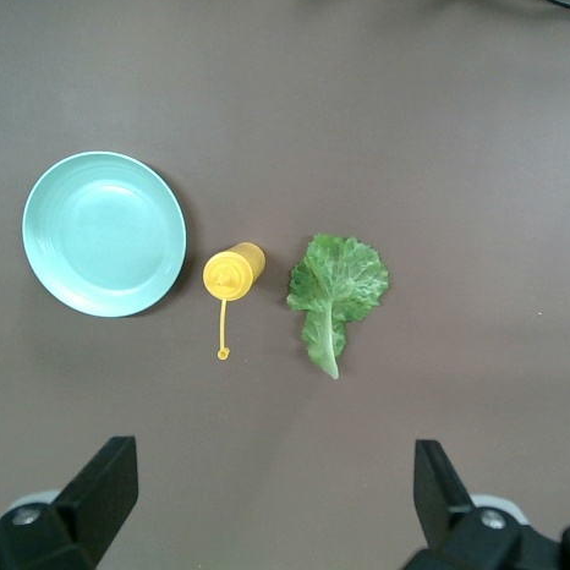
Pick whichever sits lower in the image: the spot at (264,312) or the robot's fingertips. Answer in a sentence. The robot's fingertips are lower in the image.
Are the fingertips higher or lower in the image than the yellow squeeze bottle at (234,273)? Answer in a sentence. The fingertips are lower in the image.
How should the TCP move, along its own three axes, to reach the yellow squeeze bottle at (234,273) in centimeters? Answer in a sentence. To touch the yellow squeeze bottle at (234,273), the robot must shift its gripper 5.9 cm left, 3.1 cm up and 28.9 cm forward.
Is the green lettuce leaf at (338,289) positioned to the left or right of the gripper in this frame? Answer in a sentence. To line up with the green lettuce leaf at (338,289), the gripper must shift right.
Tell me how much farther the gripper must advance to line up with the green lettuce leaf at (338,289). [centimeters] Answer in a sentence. Only counting the approach direction, the green lettuce leaf at (338,289) is forward of the fingertip plane by 41.5 cm.
